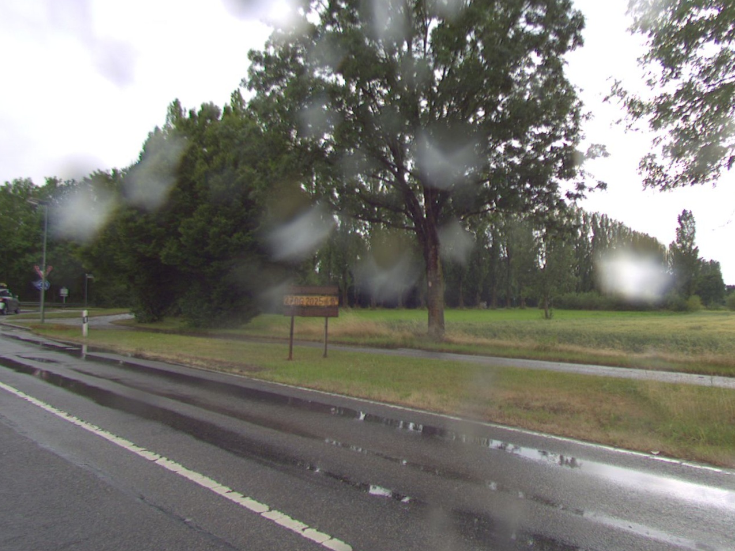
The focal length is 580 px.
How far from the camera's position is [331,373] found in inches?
457

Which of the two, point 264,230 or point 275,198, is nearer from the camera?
point 275,198

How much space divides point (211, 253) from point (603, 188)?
52.3 feet

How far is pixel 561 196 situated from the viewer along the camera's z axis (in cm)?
2041

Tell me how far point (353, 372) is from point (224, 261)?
16.4 meters

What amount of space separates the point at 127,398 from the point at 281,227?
1144cm

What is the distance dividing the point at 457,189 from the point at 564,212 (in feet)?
11.6

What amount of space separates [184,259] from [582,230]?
16909 mm

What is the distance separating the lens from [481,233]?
22.7 meters

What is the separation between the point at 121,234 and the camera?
2644 centimetres

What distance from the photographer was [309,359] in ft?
48.3

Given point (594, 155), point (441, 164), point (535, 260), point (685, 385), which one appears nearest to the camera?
point (685, 385)

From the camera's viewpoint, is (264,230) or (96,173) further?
(96,173)

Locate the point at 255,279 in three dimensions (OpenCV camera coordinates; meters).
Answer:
(-4.92, 0.18, 26.31)

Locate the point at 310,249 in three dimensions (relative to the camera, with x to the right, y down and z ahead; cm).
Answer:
(-262, -121, 2750)

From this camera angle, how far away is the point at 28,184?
7190 cm

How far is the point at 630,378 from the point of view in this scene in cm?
1041

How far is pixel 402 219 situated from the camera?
20.6m

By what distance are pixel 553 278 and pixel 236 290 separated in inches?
1442

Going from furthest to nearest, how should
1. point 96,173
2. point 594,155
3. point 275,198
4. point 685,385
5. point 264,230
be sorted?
point 96,173, point 264,230, point 275,198, point 594,155, point 685,385

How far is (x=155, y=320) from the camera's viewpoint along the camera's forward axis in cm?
3292

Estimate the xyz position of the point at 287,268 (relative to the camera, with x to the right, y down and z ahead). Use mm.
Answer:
(-3588, -301, 27151)
